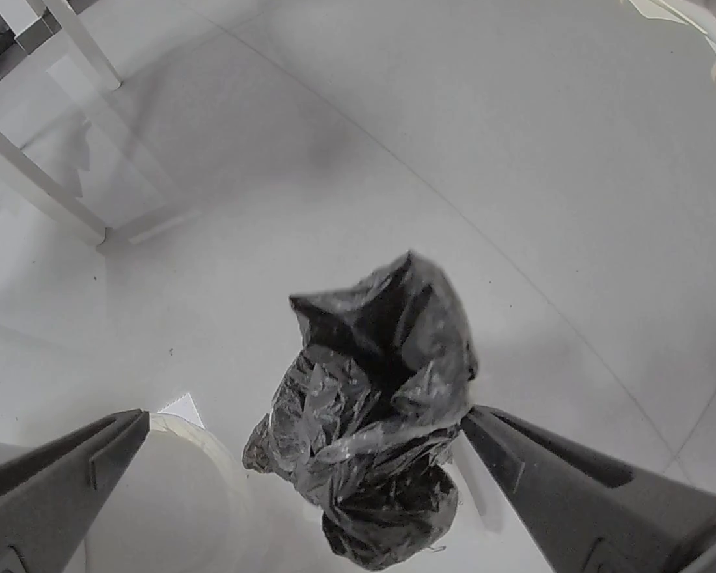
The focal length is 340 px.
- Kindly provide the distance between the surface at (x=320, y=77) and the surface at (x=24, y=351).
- 49.6 centimeters
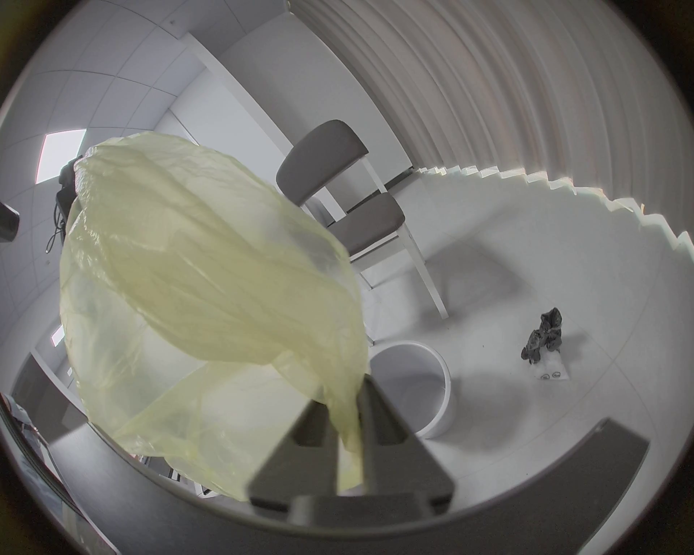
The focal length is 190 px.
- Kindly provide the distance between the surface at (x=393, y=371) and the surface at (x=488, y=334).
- 33.6 centimeters
